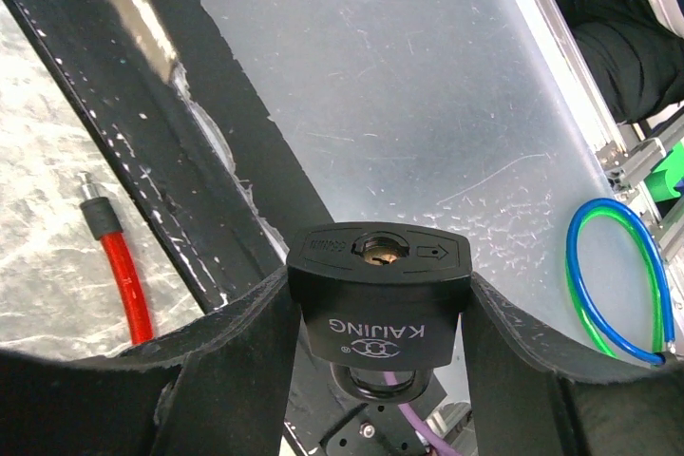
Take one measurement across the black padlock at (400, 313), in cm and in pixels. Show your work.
Actual size: about 4.9 cm
Edges: (300, 306), (457, 318)
Size in the image = sqrt((457 - 300)^2 + (318 - 306)^2) = 157 px
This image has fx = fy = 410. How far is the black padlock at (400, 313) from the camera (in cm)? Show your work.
Depth = focal length * actual size / size in the image = 410 * 4.9 / 157 = 12.8 cm
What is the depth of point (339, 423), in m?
0.332
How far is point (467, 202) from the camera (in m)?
0.436
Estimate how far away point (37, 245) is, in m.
0.259
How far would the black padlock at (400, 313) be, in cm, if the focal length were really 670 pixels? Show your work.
Depth = focal length * actual size / size in the image = 670 * 4.9 / 157 = 20.9 cm
